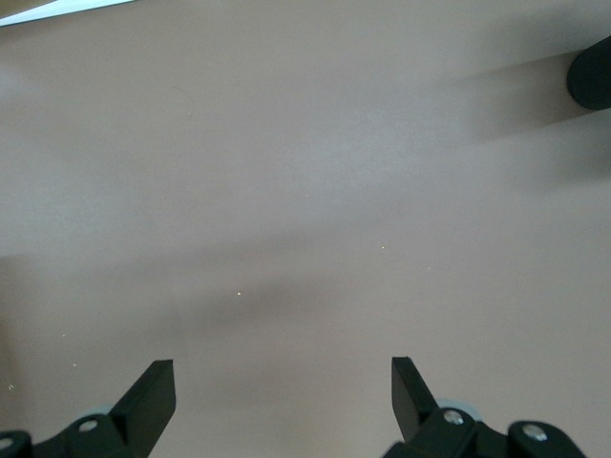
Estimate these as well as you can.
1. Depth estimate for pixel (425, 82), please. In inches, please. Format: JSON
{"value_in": 22.2}
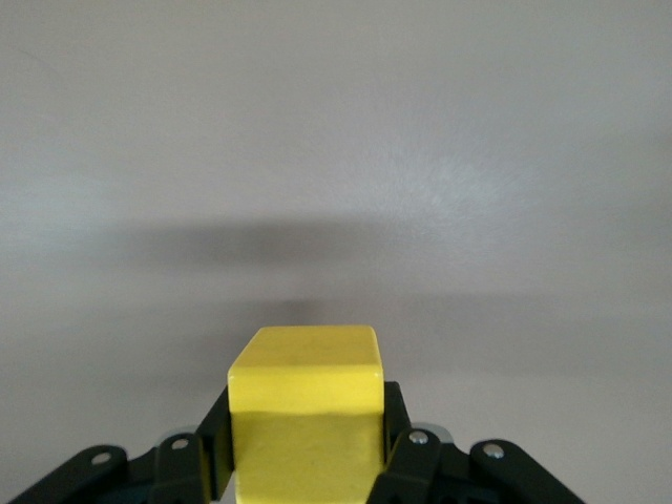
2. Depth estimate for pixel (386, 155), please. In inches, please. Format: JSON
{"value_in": 9.8}
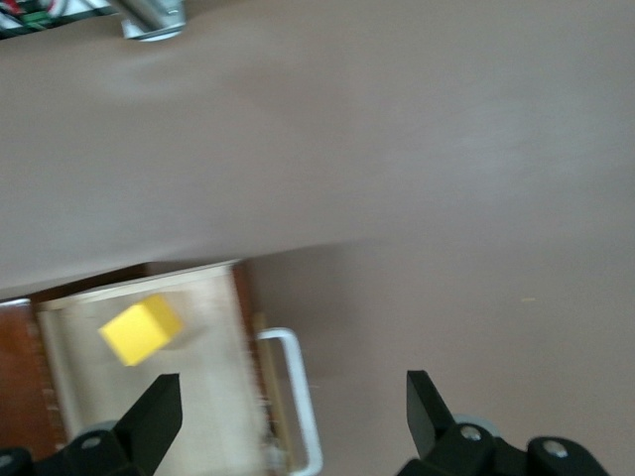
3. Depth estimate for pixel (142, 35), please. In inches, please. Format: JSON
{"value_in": 20.0}
